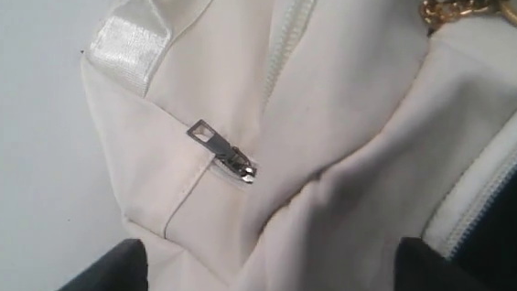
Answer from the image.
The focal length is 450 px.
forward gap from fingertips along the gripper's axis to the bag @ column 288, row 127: 2.2 cm.
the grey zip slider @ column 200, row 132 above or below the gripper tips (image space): Above.
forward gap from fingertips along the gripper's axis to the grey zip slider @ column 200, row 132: 11.2 cm.
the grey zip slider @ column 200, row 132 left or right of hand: Left.
